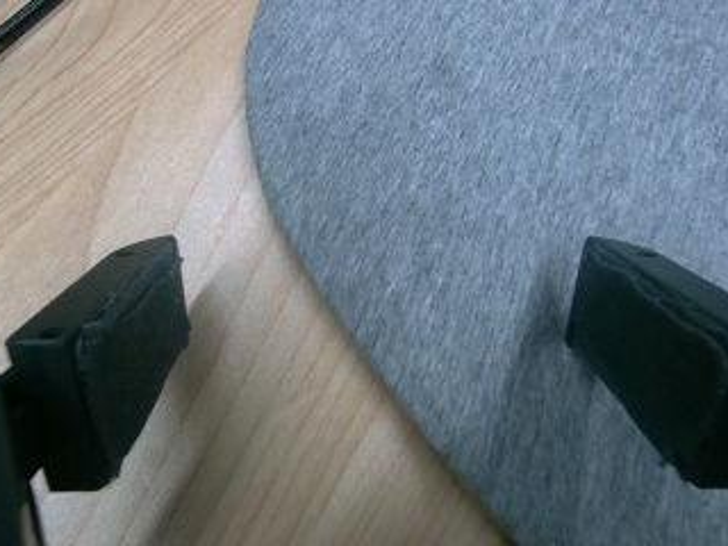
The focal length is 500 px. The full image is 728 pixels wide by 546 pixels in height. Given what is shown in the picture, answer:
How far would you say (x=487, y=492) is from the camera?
0.093 metres

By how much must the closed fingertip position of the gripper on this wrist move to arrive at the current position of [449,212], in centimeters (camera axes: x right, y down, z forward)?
(1.4, -1.6, 0.1)

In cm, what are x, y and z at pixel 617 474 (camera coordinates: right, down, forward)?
(4.8, 3.8, 9.6)

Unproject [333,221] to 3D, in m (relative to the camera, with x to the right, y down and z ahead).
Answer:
(-0.007, -0.011, 0.110)

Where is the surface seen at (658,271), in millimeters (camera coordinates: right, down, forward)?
(45, 0, 77)

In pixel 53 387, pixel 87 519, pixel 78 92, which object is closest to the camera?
pixel 53 387

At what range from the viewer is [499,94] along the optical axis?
0.411ft

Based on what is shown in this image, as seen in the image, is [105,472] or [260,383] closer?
[105,472]

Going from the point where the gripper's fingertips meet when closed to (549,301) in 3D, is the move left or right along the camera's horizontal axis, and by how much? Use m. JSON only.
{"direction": "right", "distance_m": 0.034}

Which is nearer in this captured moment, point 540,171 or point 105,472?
point 105,472

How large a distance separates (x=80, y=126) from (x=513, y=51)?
0.362ft

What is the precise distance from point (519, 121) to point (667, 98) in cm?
3.8

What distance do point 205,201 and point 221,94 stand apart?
3.0 cm

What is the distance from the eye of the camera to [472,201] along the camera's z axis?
11.5 centimetres

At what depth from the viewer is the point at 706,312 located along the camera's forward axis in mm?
67

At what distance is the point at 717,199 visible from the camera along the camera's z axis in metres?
0.115

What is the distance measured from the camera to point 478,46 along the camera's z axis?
0.427 ft

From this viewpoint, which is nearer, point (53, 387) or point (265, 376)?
point (53, 387)

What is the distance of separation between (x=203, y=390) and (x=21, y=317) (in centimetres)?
4.1

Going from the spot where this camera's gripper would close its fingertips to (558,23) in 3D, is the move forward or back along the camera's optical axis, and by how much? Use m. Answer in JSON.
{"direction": "forward", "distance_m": 0.022}

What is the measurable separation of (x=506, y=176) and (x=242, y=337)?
0.232ft

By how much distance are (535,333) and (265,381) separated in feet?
0.186

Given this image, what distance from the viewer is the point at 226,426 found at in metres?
0.095

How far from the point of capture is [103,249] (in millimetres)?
105

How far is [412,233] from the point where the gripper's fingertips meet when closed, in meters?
0.012

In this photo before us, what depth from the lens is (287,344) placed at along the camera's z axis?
0.101 m

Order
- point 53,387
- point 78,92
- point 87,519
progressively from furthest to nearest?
point 78,92
point 87,519
point 53,387
